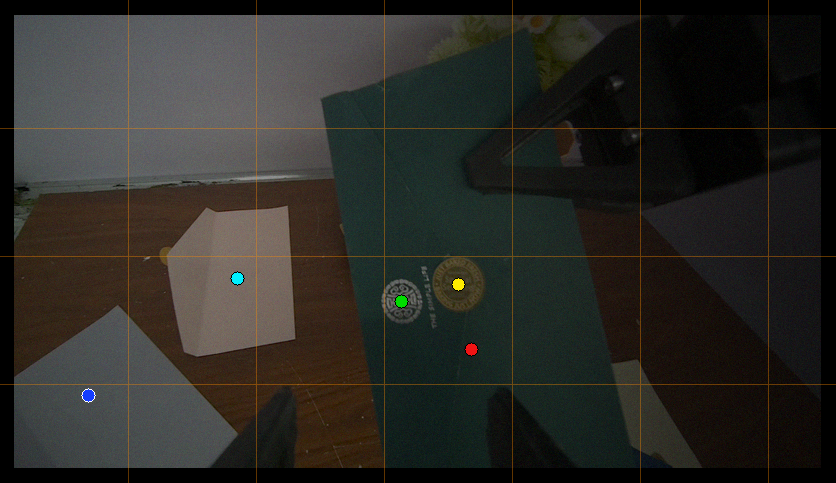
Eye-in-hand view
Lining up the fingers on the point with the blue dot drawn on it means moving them 312 millimetres left and 202 millimetres down.
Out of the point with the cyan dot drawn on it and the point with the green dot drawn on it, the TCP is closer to the point with the green dot drawn on it.
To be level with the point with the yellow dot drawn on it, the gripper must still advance 58 millimetres.
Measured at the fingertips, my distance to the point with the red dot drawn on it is 67 millimetres.
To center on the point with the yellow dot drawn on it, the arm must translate right.
